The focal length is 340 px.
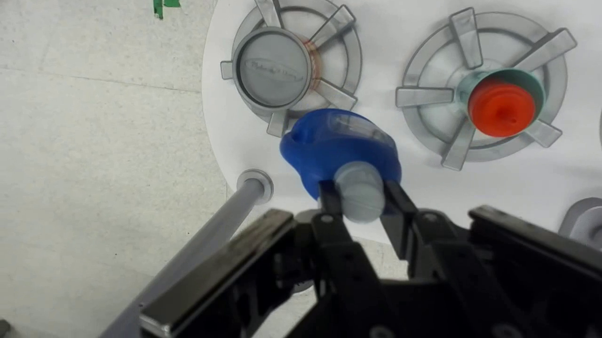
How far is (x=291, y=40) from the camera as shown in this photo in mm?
288

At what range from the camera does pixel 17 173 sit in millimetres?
1144

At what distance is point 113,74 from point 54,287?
2.893 ft

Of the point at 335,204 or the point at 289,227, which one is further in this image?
the point at 335,204

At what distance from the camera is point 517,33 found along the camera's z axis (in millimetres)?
307

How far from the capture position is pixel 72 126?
1030 mm

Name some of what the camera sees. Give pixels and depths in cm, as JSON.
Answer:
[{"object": "grey grate", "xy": [335, 94], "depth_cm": 34.6}, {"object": "teal cup", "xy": [526, 79], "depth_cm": 24.0}, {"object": "can", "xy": [273, 68], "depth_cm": 29.6}]

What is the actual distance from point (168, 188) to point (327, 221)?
38.84 inches

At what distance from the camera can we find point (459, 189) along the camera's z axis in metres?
0.369

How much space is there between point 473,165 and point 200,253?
0.280m

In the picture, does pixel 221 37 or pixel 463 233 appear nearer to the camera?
pixel 463 233

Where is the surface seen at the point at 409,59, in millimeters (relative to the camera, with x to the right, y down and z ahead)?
(105, -108, 337)

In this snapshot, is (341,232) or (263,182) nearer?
(341,232)

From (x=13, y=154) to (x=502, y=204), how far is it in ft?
4.517

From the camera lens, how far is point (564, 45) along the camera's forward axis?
11.67 inches

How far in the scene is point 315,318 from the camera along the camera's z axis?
86 mm

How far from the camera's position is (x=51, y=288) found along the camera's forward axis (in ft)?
4.253

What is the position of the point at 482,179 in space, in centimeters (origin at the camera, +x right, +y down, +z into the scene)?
(18.8, 1.0, 35.9)
